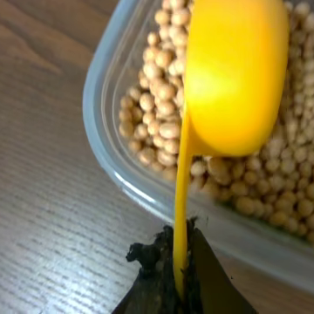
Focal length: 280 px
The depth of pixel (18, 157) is 18.6 cm.
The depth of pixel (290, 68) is 12.6 cm.
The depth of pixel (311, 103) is 12.0 cm.
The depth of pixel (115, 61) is 10.8 cm.
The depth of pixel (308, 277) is 9.6 cm.
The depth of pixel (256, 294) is 16.1 cm.
